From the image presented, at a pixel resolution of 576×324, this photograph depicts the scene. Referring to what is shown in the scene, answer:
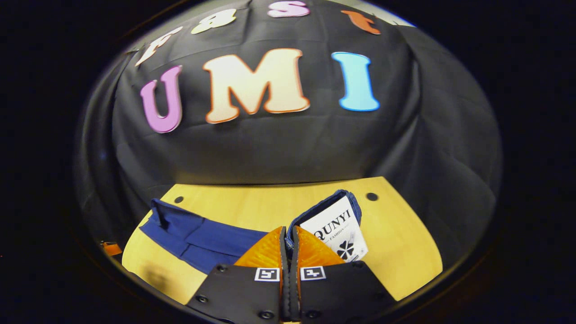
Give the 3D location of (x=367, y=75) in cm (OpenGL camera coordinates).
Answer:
(26.3, 33.8, -33.5)

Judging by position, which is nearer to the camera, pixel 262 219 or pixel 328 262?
pixel 328 262

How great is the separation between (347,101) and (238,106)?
0.334 m

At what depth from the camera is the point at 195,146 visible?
464 millimetres

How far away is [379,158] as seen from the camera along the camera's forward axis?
0.521 metres

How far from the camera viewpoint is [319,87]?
0.359m

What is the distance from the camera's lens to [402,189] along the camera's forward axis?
62.2cm

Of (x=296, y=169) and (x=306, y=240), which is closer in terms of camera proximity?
(x=306, y=240)

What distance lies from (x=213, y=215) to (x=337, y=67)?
0.700 m

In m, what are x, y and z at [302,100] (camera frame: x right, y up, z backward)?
(0.040, 0.213, -0.381)

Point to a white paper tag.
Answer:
[338, 229]

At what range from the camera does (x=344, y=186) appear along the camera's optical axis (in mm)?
574

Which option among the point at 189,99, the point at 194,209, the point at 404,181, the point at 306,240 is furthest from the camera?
the point at 404,181

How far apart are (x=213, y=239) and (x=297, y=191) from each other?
1.247 feet

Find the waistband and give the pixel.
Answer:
(355, 203)

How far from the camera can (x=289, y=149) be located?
18.71 inches

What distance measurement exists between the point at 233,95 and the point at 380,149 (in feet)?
1.857

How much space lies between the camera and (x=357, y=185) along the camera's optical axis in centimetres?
57.2

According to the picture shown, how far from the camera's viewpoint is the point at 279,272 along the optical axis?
0.061m
